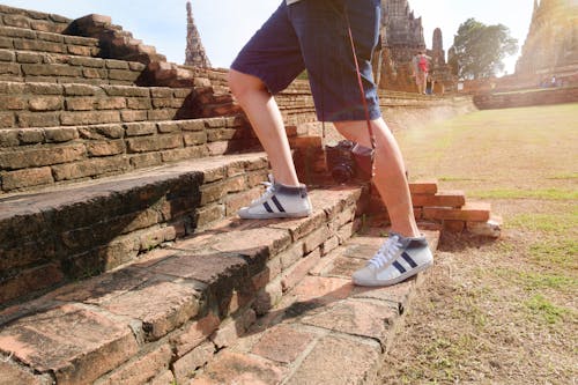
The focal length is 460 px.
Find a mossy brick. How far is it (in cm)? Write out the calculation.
Pixel: (90, 168)
Edges: (53, 174), (127, 162)
Span in pixels = √((127 − 53)² + (174 − 162)²) = 75 px
True span ≈ 31.1 cm
Depth = focal length × true span ÷ span in pixels = 460 × 31.1 ÷ 75 = 190.7 cm
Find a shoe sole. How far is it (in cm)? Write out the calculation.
Pixel: (395, 279)
Edges: (355, 283), (432, 264)
Span in pixels = √((432 − 355)² + (283 − 264)²) = 79 px
True span ≈ 25.7 cm
Depth = focal length × true span ÷ span in pixels = 460 × 25.7 ÷ 79 = 149.6 cm
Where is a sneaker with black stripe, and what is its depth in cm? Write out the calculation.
Pixel: (395, 261)
Edges: (354, 281), (428, 245)
Span in pixels = √((428 − 354)² + (281 − 245)²) = 82 px
True span ≈ 26.6 cm
Depth = focal length × true span ÷ span in pixels = 460 × 26.6 ÷ 82 = 149.2 cm
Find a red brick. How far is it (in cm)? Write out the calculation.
Pixel: (157, 306)
Edges: (103, 306), (199, 304)
Span in pixels = √((199 − 103)² + (306 − 304)²) = 96 px
True span ≈ 23.6 cm
Depth = focal length × true span ÷ span in pixels = 460 × 23.6 ÷ 96 = 113.1 cm
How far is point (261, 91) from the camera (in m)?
1.692
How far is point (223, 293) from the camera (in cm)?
127.6
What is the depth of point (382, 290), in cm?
147.4
